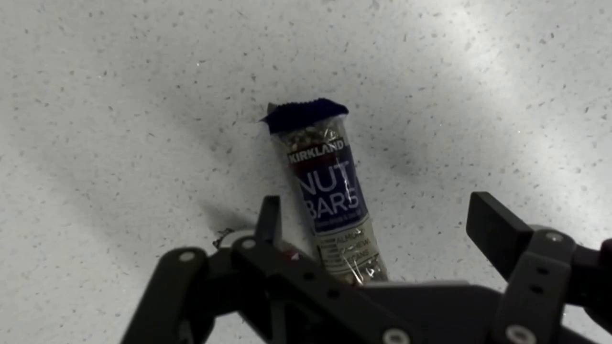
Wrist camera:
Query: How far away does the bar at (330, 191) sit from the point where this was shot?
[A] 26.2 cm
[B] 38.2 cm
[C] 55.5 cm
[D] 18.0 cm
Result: [D] 18.0 cm
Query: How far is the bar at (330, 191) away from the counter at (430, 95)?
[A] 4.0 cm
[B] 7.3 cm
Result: [B] 7.3 cm
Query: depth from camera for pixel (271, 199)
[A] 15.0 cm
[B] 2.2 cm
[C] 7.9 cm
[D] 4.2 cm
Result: [A] 15.0 cm
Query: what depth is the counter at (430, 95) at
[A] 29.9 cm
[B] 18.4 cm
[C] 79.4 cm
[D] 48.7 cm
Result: [B] 18.4 cm
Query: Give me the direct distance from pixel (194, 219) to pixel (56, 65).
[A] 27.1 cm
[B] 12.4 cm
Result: [B] 12.4 cm
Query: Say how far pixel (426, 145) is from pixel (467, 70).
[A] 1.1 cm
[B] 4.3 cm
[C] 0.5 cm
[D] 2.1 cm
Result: [B] 4.3 cm
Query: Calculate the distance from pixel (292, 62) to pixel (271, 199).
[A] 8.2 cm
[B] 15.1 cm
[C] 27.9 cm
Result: [A] 8.2 cm
